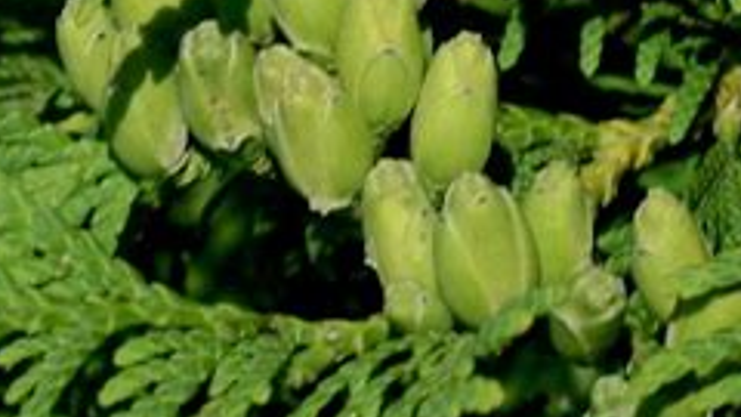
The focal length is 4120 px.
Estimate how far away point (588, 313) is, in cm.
25.3
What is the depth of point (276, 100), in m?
0.259
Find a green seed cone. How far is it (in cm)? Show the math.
Pixel: (313, 128)
Edge pixels: (270, 47), (350, 202)
Span in pixels = sqrt((350 - 270)^2 + (202 - 47)^2) = 174 px
Real span: about 1.1 cm
Distance from the camera = focal length * real span / span in pixels = 4120 * 1.1 / 174 = 26.0 cm
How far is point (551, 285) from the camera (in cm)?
25.4
